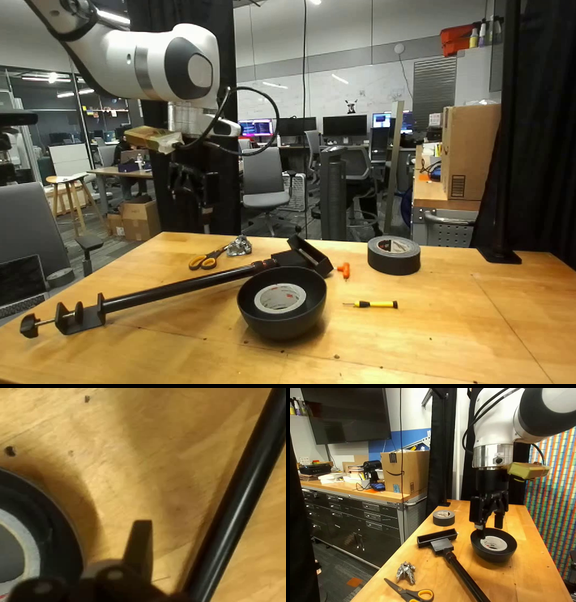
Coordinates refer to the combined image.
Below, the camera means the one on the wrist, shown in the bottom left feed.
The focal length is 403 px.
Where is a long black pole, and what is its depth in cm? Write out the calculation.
Pixel: (273, 430)
Edge pixels: (253, 430), (284, 445)
Apparent span = sqrt((284 - 253)^2 + (445 - 430)^2) = 34 px
True span: about 2.7 cm
Distance = focal length * true span / apparent span = 403 * 2.7 / 34 = 32.0 cm
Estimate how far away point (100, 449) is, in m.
0.342
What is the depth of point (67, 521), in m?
0.299
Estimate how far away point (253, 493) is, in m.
0.322
